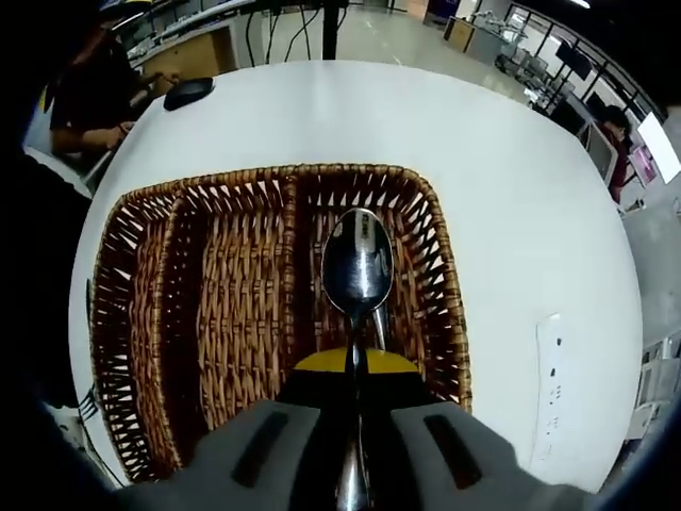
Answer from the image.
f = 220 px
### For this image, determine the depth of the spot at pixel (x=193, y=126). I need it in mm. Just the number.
213

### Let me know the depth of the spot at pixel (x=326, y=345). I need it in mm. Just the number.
131

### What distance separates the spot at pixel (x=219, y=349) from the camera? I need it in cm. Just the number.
12.1

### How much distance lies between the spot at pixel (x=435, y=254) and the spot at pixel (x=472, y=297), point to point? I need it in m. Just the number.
0.074

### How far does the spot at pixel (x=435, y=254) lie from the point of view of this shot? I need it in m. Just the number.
0.124

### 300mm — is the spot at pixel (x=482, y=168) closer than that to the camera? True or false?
true

